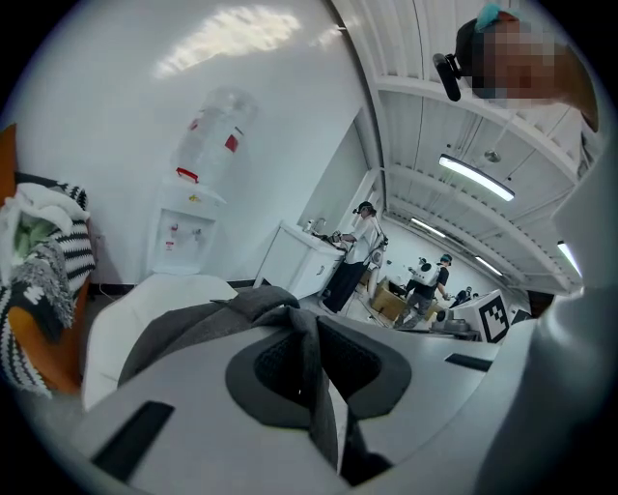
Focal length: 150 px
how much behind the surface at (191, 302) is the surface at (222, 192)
0.4 m
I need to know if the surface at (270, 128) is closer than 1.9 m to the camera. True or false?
true
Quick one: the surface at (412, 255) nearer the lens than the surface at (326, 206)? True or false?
false
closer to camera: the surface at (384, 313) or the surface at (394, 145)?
the surface at (394, 145)
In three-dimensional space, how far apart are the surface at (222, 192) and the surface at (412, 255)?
5.0 m
